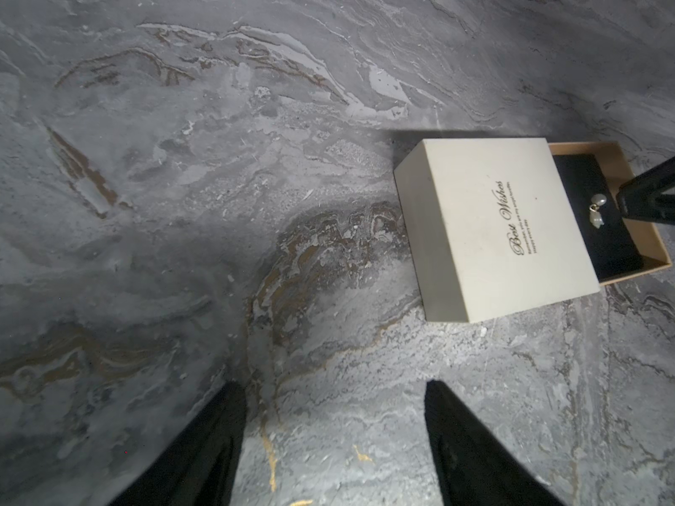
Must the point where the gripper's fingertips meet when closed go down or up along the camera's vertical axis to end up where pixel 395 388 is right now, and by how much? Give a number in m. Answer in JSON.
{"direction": "down", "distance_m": 0.022}

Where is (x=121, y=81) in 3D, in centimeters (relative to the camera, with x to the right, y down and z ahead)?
(-11.7, -8.7, 14.9)

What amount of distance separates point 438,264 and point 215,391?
0.405 ft

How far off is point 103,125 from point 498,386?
0.838 ft

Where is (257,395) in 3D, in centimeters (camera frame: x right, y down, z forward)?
(-3.8, 6.3, 13.6)

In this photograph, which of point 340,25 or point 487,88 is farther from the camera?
point 487,88

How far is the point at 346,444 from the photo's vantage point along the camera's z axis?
0.467 ft

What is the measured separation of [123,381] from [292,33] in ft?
0.686

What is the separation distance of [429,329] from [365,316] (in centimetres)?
4.0

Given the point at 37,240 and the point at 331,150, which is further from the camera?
the point at 331,150

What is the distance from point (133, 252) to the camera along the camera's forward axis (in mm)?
134

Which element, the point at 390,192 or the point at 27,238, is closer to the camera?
the point at 27,238

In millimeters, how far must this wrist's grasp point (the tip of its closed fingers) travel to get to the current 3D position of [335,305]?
61

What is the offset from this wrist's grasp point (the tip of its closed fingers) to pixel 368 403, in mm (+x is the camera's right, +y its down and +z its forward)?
(16, 26, 52)

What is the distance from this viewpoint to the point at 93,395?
0.394 feet

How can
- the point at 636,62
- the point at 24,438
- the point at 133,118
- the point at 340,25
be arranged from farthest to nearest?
the point at 636,62
the point at 340,25
the point at 133,118
the point at 24,438

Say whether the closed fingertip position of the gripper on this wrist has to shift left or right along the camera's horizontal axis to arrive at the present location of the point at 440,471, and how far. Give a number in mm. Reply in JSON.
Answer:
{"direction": "right", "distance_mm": 33}

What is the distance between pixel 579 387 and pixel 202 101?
285 millimetres

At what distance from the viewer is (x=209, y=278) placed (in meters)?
0.141

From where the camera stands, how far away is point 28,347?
11.8cm

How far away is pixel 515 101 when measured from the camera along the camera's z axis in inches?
9.06

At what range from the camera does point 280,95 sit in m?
0.173

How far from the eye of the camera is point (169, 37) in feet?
0.529

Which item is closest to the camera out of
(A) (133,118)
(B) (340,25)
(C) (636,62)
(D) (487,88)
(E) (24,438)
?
(E) (24,438)

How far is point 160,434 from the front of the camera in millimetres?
124

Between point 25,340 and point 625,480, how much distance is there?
1.068ft

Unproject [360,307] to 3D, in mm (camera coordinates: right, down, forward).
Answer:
(13, 28, 159)
